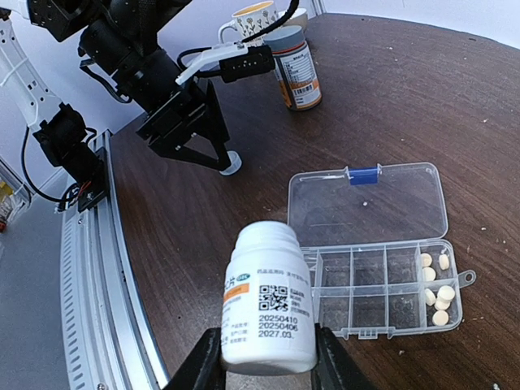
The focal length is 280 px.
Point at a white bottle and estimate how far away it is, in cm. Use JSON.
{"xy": [268, 301], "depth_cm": 8.0}
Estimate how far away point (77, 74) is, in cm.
51.2
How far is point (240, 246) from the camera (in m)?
0.103
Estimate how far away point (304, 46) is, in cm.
30.4
